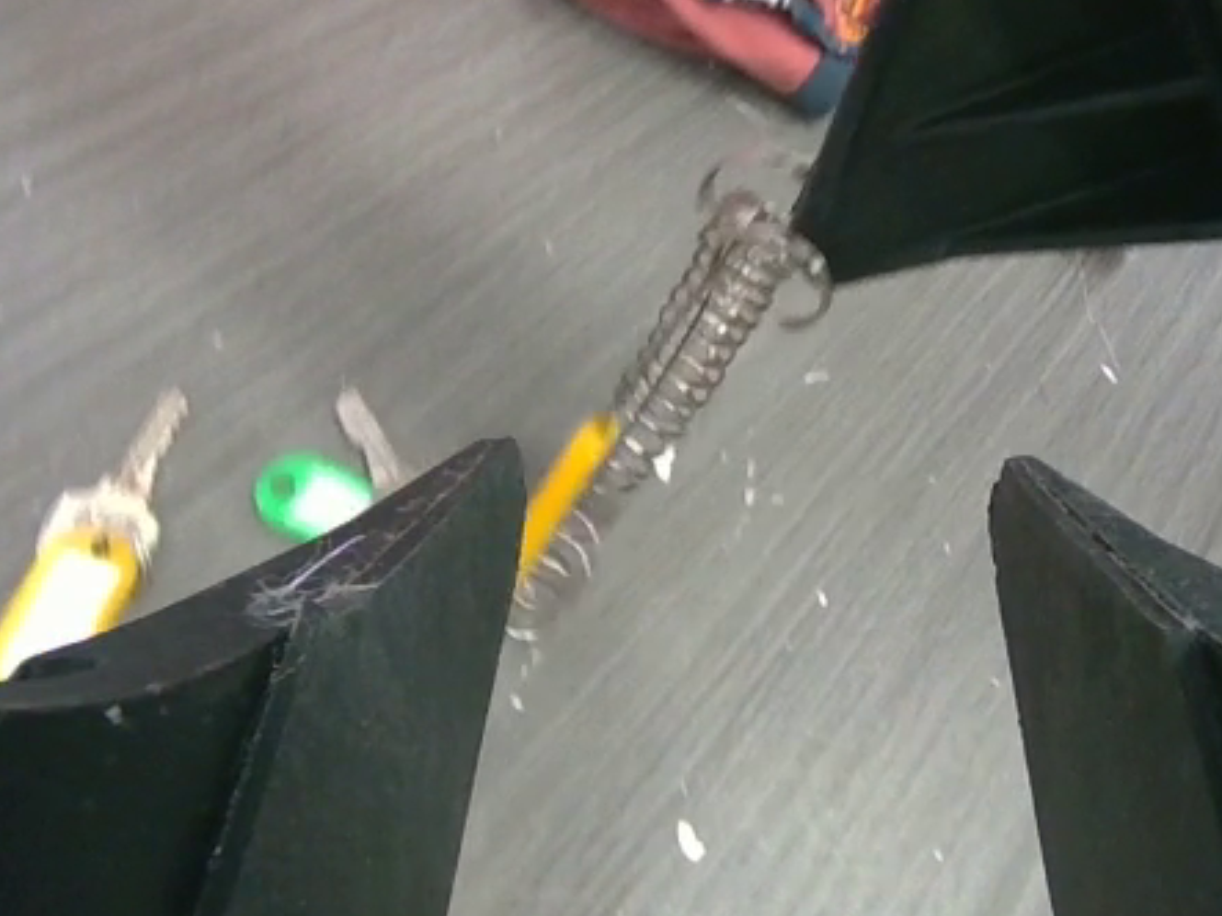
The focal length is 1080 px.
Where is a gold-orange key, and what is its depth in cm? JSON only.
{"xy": [81, 586], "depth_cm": 25.4}
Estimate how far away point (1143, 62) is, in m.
0.14
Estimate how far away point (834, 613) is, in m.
0.33
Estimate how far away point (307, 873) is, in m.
0.08
